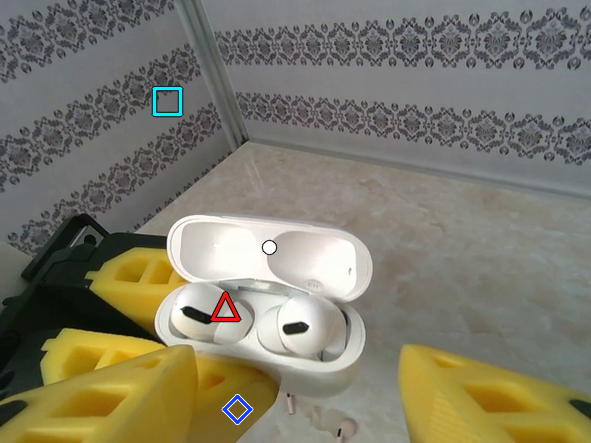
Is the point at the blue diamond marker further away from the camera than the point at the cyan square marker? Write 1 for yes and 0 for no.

0

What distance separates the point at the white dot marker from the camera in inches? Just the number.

4.1

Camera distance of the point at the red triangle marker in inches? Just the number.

3.9

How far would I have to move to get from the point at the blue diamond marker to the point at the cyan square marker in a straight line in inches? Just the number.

30.9

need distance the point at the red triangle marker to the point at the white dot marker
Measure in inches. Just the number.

0.8

